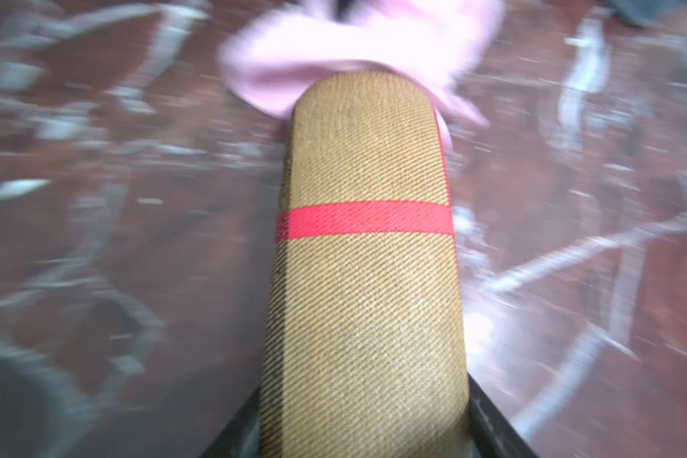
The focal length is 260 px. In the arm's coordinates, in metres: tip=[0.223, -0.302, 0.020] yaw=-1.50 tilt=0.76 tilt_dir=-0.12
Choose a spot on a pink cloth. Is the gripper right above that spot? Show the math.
Pink cloth: at (446, 32)
Spot straight below the gripper: (366, 372)
Offset right in the image ≈ 0.051 m
Offset up in the image ≈ 0.170 m
Image right, in the arm's axes = (cos(yaw), sin(yaw)) = (cos(-1.50), sin(-1.50)) = (0.071, -0.997)
Image up, in the arm's axes = (-sin(yaw), cos(yaw)) = (0.997, 0.071)
Move = offset right * image right + offset up * image up = 0.051 * (0.071, -0.997) + 0.170 * (0.997, 0.071) = (0.173, -0.039) m
New position = tip + move = (0.223, -0.302) + (0.173, -0.039) = (0.396, -0.341) m
Length of the move = sqrt(0.173^2 + (-0.039)^2) = 0.177 m
Lined up (within 0.02 m)? 0.177 >= 0.02, so no
